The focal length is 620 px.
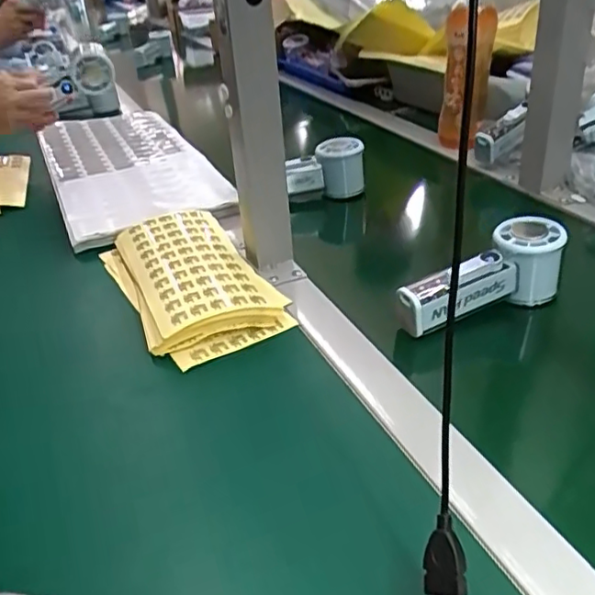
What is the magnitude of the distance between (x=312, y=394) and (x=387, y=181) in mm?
661

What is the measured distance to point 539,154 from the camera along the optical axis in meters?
0.673

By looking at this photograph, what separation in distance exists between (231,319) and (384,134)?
2.012 feet

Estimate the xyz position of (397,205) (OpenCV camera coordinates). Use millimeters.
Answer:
(186, -173, 1163)

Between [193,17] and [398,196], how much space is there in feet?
2.229

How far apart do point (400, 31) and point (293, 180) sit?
0.500 meters

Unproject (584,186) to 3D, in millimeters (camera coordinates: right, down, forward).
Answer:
(306, -118, 664)

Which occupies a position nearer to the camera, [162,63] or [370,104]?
[370,104]

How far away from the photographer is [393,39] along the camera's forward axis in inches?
41.48

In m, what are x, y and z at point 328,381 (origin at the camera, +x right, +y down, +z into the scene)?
(0.025, 0.069, 0.511)

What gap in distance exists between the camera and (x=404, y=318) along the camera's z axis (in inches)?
19.46

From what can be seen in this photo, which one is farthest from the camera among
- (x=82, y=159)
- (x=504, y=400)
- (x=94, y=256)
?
(x=82, y=159)

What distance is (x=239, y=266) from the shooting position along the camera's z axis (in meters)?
0.572

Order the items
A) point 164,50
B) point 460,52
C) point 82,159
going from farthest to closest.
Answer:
point 164,50, point 82,159, point 460,52

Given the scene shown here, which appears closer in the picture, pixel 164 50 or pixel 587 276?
pixel 587 276

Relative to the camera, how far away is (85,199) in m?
0.871

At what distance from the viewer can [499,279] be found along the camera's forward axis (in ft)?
1.651

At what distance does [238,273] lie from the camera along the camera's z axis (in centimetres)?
55.9

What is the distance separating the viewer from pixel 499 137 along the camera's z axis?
734mm

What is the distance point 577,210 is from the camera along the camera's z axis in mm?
666

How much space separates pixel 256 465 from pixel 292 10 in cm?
94.0

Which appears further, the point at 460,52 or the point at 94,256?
the point at 460,52

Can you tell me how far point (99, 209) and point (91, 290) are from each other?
0.285 metres
